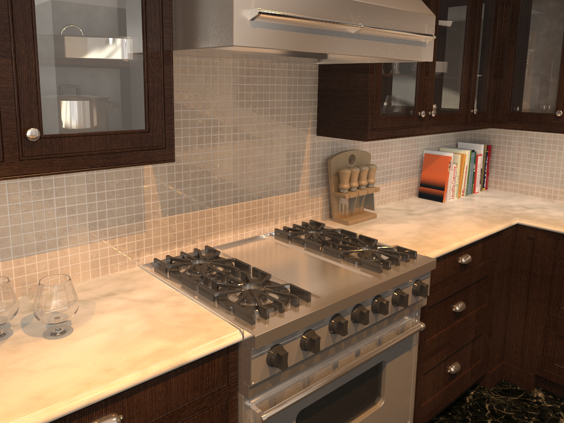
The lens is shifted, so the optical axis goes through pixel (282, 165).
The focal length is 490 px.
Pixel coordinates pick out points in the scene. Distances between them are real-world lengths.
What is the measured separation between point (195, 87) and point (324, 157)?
803mm

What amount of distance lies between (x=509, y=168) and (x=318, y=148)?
1.53 metres

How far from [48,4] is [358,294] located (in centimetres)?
122

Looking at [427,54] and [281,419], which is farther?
[427,54]

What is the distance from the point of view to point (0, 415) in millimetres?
986

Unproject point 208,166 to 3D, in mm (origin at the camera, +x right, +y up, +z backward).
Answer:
(-292, -4, -1933)

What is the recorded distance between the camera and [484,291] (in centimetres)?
243

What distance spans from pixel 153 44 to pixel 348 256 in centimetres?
106

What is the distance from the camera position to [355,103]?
2.13 metres

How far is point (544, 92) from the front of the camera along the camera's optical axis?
2.67 metres

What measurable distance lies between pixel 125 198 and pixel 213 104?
50 centimetres

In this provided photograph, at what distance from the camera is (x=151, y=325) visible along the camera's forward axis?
1.36m

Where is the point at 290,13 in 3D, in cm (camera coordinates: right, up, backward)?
(2, 42, -133)

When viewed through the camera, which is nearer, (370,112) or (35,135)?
(35,135)

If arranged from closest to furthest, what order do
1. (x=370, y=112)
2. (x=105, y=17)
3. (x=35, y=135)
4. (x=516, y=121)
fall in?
1. (x=35, y=135)
2. (x=105, y=17)
3. (x=370, y=112)
4. (x=516, y=121)

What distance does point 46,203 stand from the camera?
5.05 feet

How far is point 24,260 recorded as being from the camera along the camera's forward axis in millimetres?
1518

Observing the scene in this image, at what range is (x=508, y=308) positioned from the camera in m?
2.62

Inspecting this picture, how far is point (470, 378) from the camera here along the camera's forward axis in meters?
2.44

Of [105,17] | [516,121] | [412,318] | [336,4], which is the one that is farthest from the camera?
[516,121]

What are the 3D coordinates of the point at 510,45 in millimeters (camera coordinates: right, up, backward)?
(1308, 683, -2779)

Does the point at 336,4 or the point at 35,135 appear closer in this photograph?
the point at 35,135

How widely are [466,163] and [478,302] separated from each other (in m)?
0.91
